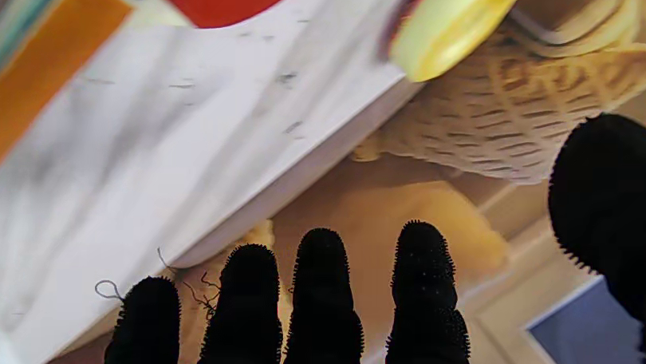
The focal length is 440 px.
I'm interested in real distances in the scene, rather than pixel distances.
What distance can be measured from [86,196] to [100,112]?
0.218 feet

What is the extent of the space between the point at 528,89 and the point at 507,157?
0.079 meters

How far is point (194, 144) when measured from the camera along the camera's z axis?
26.2 cm

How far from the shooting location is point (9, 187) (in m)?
0.188

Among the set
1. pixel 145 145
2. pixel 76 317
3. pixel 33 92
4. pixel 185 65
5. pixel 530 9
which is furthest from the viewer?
pixel 530 9

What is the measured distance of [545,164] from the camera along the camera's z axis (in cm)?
46.5

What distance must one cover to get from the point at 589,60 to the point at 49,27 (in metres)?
0.503

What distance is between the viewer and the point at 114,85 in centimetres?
18.0

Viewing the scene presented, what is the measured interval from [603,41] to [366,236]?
1.061 ft

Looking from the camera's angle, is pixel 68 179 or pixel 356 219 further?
pixel 356 219

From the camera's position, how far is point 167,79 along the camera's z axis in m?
0.199

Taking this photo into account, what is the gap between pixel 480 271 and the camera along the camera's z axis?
467mm

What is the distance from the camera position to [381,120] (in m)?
0.514

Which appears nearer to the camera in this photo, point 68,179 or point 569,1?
point 68,179

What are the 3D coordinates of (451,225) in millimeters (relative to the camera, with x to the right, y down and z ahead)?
(141, 48, 482)

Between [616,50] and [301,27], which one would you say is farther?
[616,50]

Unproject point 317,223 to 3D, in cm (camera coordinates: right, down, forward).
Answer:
(-0.8, 5.1, 52.7)

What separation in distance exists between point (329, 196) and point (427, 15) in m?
0.285

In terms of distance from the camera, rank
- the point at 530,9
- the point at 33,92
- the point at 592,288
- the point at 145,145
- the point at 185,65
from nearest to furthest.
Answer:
the point at 33,92 → the point at 185,65 → the point at 145,145 → the point at 592,288 → the point at 530,9

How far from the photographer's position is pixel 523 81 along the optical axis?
1.598ft

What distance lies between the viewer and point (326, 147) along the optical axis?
51.2 cm

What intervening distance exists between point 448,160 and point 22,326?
428 mm

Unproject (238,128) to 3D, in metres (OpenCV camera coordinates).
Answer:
(-0.055, -0.034, 0.283)
